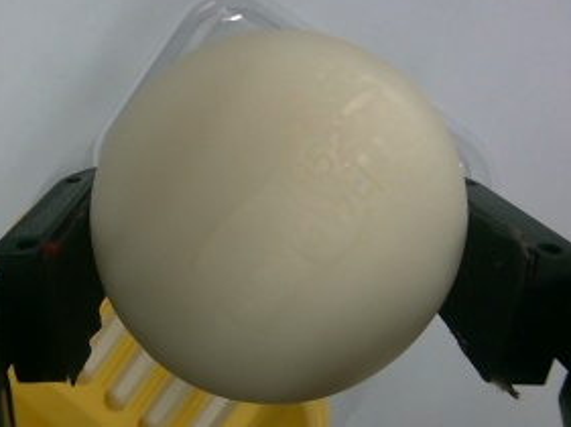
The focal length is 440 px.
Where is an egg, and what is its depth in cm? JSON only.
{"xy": [279, 194], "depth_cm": 6.9}
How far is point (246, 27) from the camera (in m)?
0.181
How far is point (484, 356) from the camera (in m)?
0.075
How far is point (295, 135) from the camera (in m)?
0.070
